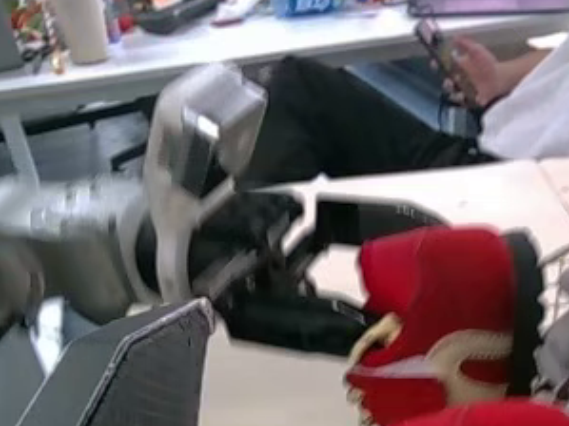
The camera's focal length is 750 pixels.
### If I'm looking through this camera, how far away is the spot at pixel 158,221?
Around 0.34 m.

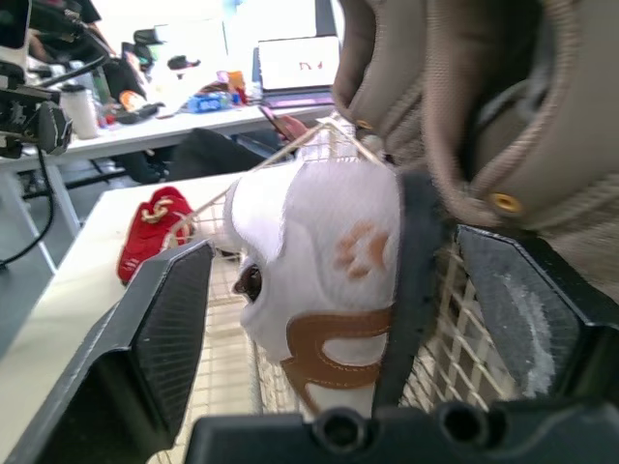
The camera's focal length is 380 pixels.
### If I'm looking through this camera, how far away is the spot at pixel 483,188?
Around 0.10 m.

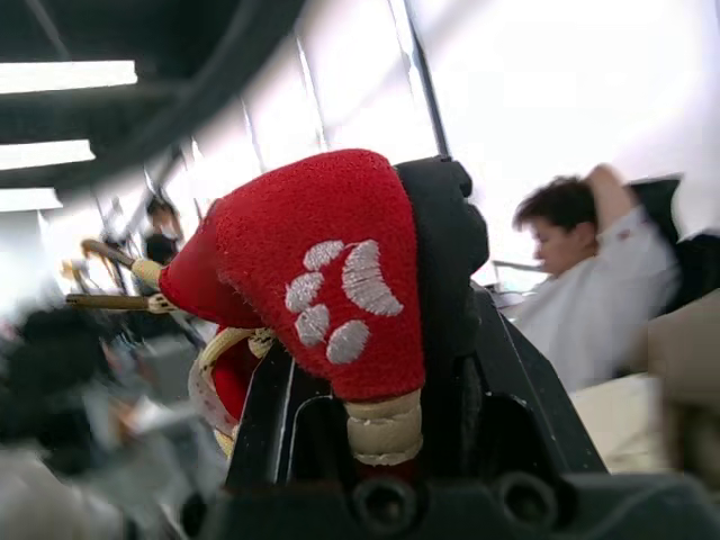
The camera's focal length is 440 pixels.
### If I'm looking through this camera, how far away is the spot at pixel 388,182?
Around 0.06 m.

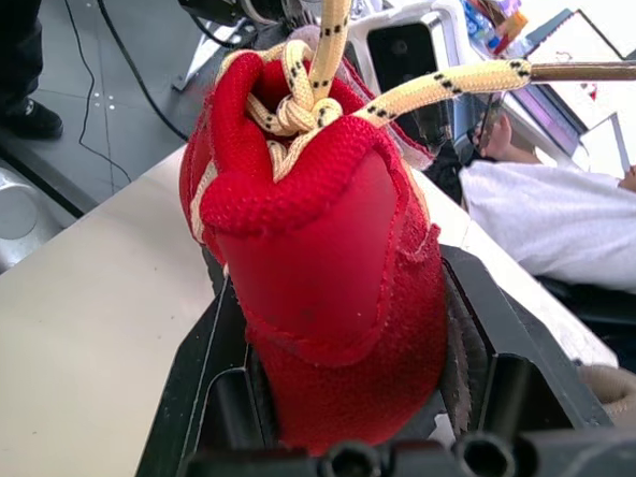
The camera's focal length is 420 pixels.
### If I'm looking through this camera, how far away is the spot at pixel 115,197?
Around 0.41 m.

